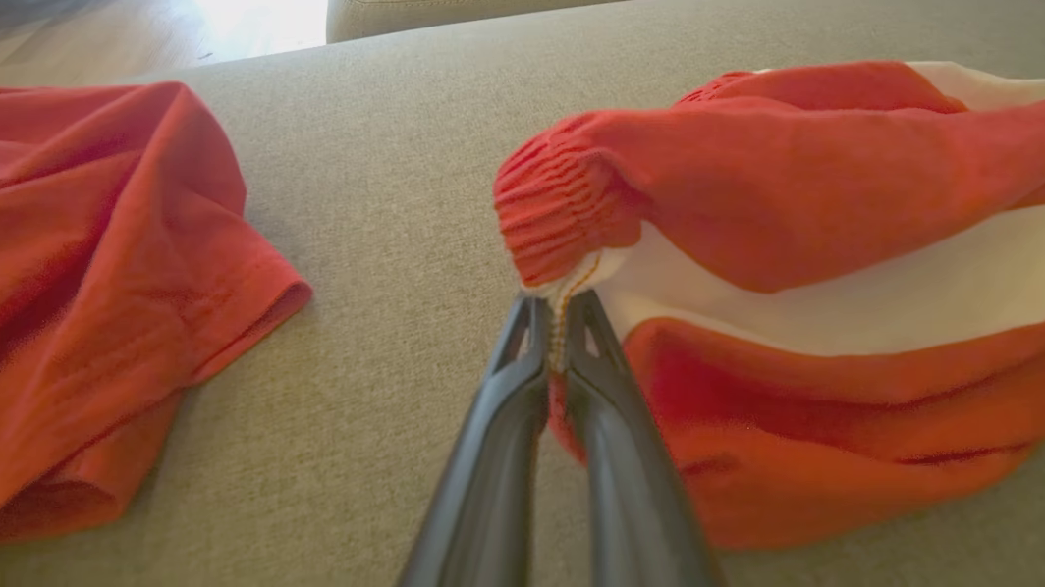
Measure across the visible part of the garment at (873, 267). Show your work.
Real size ~ 13.3 cm
Opposite edges: (818, 67), (938, 501)
Apparent size = sqrt((938 - 818)**2 + (501 - 67)**2) = 450 px
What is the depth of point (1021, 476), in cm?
12.5
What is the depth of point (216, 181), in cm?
16.0
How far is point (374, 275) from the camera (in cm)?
16.7
